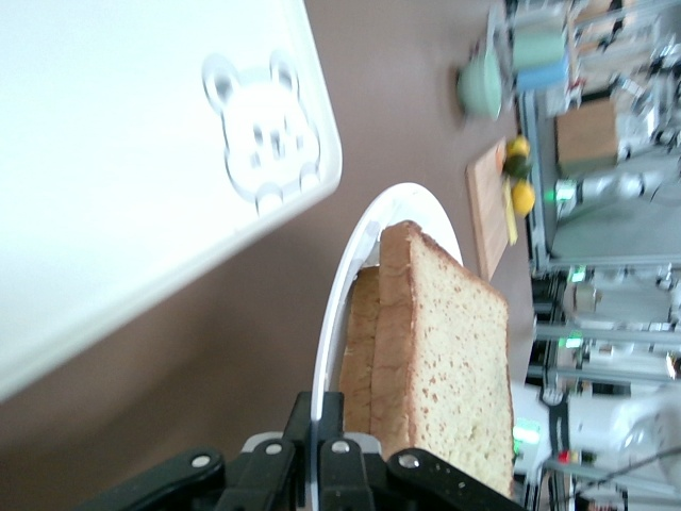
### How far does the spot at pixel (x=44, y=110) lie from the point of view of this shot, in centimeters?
17.4 cm

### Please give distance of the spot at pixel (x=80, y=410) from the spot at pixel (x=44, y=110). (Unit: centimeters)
13.1 cm

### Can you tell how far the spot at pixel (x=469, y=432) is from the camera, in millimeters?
187 mm

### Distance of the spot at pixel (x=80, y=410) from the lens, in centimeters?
18.1 cm

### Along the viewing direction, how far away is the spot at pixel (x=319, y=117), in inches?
13.5 in

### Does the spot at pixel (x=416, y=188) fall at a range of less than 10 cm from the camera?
no

